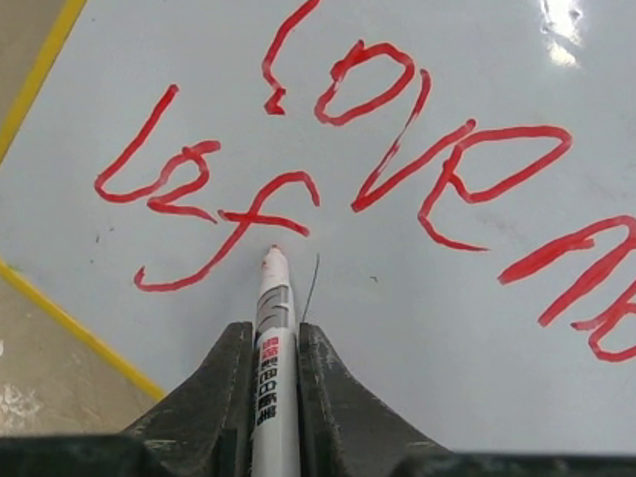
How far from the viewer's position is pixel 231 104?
0.175 m

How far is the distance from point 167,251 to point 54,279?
0.046 metres

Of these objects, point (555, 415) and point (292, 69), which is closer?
point (292, 69)

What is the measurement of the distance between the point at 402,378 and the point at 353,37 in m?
0.108

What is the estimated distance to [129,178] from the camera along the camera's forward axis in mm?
190

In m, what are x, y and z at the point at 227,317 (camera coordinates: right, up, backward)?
(-0.031, -0.026, -0.200)

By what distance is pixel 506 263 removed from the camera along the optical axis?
0.620 feet

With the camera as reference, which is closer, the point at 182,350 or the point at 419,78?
the point at 419,78

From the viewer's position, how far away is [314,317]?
19.5cm

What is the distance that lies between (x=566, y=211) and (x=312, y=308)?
0.268ft

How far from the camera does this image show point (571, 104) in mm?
172

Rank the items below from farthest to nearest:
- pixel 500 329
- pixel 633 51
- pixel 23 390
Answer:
pixel 23 390, pixel 500 329, pixel 633 51

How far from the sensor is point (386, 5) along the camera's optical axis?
16.3 cm

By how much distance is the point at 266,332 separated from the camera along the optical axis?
0.438 ft

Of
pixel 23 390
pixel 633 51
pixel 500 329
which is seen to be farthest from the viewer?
pixel 23 390

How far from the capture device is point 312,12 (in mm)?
165

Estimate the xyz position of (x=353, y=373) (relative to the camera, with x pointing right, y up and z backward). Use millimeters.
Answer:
(12, -45, -201)

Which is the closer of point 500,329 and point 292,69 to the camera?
point 292,69

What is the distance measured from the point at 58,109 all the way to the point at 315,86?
83 mm

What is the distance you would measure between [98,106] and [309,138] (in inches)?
2.63

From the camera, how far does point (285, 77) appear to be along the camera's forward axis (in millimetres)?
170

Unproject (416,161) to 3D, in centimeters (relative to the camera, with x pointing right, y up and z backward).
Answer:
(2.9, 2.2, -17.9)

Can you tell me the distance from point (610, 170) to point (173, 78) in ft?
0.423
